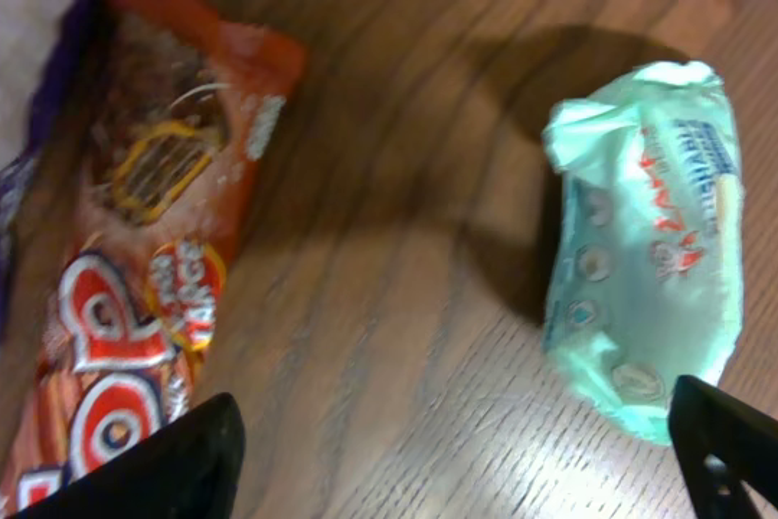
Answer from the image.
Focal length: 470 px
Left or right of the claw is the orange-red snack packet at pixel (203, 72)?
left
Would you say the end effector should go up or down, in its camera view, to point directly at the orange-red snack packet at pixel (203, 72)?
up
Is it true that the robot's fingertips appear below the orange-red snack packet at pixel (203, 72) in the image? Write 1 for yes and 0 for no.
1
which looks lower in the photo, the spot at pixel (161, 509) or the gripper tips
the spot at pixel (161, 509)
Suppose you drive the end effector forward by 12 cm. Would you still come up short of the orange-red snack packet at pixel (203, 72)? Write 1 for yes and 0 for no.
0
